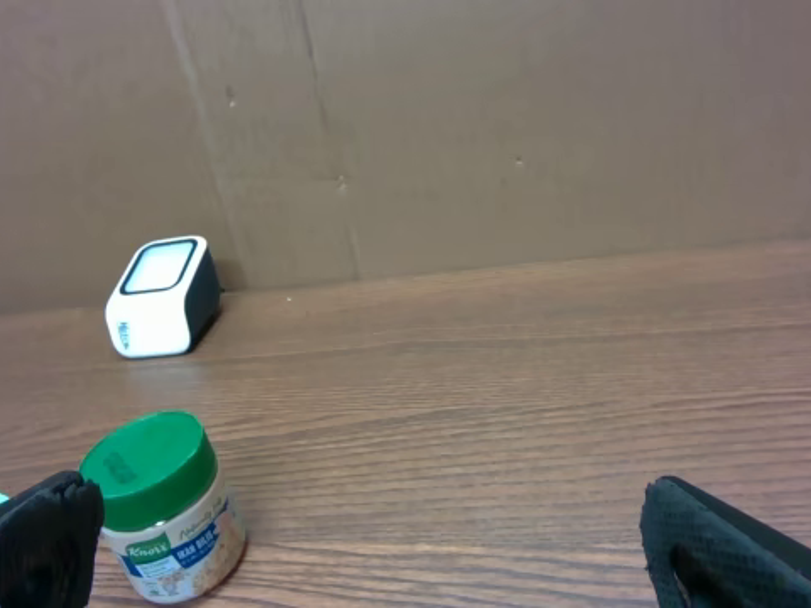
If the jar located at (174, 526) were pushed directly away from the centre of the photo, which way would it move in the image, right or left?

left

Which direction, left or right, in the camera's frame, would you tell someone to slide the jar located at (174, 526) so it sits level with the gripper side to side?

right

